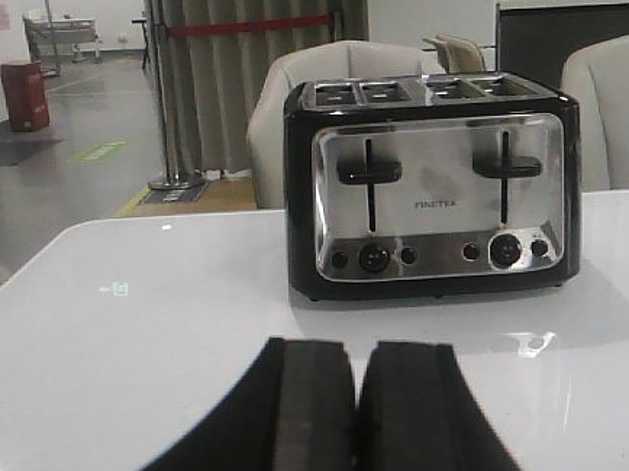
How far is point 97,341 from me, looking through this camera?
A. 61.2 cm B. 120.5 cm C. 237.2 cm
Answer:
A
Could you check if point 126,257 is closer to the camera than 40 cm?
A. Yes B. No
Answer:
B
Looking at this photo, what's the depth of point 125,396?
A. 52.4 cm B. 207.3 cm C. 104.3 cm
Answer:
A
From the camera's point of view, which is nearer: point 473,377 or point 377,139?
A. point 473,377 B. point 377,139
Answer:
A
Measure the straight-line distance from point 597,189 to point 377,139.
A. 56.6 cm B. 88.9 cm
Answer:
B
